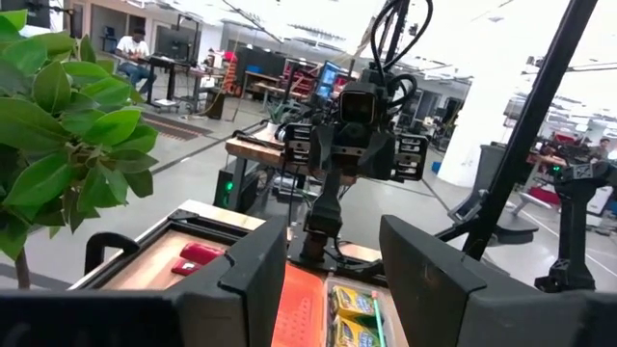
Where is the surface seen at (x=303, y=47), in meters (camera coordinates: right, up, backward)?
(-0.124, 2.192, -5.309)

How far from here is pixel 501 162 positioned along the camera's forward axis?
0.666 m

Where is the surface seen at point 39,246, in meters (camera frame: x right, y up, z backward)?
(-1.660, -0.429, -1.886)

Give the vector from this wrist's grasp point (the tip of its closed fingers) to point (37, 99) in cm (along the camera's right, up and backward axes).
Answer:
(-18.5, 6.8, -8.8)

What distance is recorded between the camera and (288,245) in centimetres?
82.8

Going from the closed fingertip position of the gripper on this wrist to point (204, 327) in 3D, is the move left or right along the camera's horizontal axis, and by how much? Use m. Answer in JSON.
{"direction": "left", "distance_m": 0.024}

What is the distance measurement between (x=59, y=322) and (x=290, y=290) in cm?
67.0

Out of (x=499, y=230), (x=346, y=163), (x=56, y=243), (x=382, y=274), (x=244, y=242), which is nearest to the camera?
(x=244, y=242)

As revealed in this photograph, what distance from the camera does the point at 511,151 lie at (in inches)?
25.45

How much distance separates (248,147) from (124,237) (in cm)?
121.4

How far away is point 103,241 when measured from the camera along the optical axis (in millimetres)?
626

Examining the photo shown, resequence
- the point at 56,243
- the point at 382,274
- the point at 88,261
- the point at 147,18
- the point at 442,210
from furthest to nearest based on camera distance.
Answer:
the point at 147,18 → the point at 442,210 → the point at 56,243 → the point at 382,274 → the point at 88,261

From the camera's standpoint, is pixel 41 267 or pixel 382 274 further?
pixel 41 267

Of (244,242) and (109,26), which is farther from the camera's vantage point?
(109,26)

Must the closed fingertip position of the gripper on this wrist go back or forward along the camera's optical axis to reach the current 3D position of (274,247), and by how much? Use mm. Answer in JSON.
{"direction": "back", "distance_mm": 29}

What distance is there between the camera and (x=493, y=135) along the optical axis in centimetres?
487.8

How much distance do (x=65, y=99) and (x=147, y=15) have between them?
246.81 inches

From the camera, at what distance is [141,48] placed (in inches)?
203.03

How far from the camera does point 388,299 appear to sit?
0.728 m

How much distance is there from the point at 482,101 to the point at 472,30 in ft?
3.638

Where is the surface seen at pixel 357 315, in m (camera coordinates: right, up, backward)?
(0.095, -0.283, -0.630)

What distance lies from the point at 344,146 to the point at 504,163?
0.431 metres

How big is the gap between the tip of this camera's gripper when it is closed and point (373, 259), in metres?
0.772

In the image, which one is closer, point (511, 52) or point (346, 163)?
point (346, 163)

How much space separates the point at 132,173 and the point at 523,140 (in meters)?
0.701

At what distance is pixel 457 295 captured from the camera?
0.061 metres

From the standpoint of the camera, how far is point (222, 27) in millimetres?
5391
